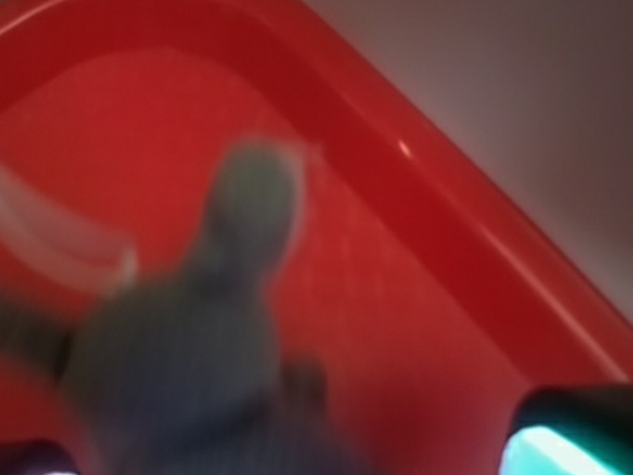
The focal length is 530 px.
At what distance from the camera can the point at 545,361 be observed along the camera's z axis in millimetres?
133

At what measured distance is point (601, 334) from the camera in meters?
0.127

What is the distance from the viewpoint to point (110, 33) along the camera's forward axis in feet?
0.478

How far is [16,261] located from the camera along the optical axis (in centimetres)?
12.6

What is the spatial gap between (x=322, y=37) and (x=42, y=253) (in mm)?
90

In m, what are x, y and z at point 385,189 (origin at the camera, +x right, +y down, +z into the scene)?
(0.018, -0.013, 0.142)

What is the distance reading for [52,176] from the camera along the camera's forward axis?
0.135 metres

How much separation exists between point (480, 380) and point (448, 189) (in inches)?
1.95

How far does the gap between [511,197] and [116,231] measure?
0.331 feet

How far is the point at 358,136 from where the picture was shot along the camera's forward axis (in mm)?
140

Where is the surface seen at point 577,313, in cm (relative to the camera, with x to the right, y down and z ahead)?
(6.3, 1.8, 12.8)

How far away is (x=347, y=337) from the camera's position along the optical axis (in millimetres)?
134

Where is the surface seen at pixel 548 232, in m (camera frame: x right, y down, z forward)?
(0.059, -0.001, 0.136)

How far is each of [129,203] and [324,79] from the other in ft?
0.195

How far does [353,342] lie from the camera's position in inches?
5.26

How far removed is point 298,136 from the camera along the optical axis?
149mm

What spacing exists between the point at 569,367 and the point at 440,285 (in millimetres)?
37

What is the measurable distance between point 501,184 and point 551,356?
0.149ft
